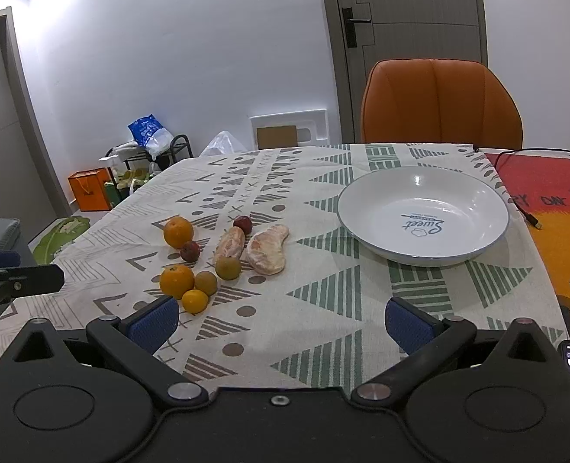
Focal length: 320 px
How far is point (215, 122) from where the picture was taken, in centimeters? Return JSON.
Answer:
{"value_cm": 193.1}
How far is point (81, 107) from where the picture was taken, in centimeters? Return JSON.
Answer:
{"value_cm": 205.0}
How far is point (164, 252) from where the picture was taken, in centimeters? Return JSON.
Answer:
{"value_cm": 41.6}
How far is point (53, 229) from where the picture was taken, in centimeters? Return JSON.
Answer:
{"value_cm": 229.4}
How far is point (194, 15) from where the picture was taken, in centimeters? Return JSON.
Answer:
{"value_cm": 155.5}
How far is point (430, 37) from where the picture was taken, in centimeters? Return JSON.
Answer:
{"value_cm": 136.5}
